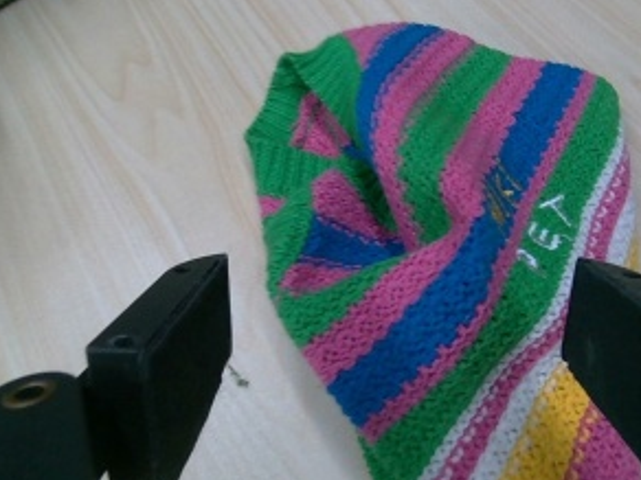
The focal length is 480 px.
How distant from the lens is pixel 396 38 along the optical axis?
0.180m

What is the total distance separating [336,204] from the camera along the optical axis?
177 millimetres

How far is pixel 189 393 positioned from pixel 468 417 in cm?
7.6

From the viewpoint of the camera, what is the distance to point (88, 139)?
24.1cm

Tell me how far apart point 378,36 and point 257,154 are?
0.217 feet

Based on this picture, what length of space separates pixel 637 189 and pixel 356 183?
10.5 centimetres

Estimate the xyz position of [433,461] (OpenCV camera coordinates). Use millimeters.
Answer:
(29, 57, 119)

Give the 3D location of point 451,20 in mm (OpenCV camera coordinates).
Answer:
(59, -99, 212)

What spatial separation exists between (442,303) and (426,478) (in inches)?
1.76

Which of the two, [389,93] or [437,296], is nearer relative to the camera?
[437,296]

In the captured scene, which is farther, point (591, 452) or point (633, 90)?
point (633, 90)

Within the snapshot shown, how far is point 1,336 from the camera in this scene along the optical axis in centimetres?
21.6

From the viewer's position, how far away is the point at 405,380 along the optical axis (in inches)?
4.84

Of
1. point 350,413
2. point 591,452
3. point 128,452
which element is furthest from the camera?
point 350,413

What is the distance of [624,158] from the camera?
155mm

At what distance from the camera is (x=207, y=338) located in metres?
0.087

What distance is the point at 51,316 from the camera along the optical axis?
213 mm

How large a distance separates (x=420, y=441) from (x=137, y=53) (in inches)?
9.08

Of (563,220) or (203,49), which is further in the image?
(203,49)

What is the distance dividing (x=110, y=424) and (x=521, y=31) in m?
0.213

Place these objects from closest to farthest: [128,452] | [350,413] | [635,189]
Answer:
[128,452]
[350,413]
[635,189]

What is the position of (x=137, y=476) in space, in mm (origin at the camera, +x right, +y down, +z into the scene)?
(-26, 34, 69)

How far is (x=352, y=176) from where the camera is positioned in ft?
0.603
